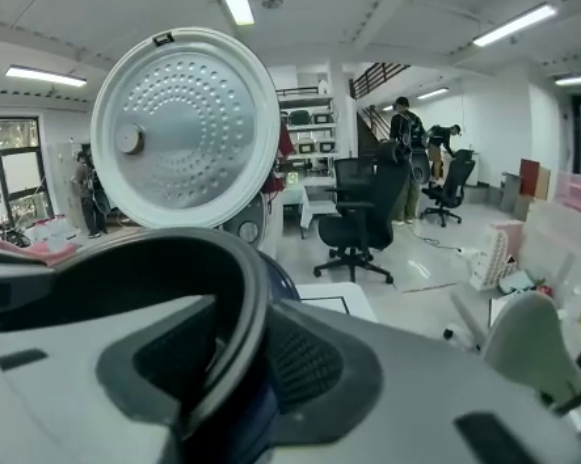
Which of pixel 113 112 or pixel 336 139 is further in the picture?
pixel 336 139

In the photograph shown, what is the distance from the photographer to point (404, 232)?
8.807ft

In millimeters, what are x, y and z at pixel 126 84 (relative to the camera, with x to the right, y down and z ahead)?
(-209, -196, 159)

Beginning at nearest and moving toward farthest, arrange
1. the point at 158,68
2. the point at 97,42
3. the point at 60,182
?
the point at 158,68, the point at 97,42, the point at 60,182

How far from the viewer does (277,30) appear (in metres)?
1.999

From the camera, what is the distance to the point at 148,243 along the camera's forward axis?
0.467 feet

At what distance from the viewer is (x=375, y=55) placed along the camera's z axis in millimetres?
2645

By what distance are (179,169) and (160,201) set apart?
0.170ft

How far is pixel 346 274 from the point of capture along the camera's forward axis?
1872 mm

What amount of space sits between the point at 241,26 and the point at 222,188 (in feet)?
10.116

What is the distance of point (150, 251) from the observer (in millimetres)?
145

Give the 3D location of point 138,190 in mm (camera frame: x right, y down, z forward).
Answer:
(-207, -53, 216)

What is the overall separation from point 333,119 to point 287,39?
4.934 feet

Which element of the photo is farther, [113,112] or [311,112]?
[311,112]

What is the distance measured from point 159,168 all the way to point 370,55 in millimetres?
4126

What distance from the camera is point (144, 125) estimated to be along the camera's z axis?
0.186 m

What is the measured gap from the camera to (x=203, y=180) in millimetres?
220

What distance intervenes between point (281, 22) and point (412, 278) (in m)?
3.370

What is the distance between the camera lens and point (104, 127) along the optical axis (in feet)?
0.562

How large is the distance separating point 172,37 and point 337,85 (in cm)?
357.3

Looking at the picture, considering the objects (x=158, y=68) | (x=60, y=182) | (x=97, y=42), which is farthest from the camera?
(x=60, y=182)

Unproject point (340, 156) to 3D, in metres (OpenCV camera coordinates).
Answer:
(0.809, -1.145, 2.983)

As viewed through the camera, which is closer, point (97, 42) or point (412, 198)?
point (97, 42)
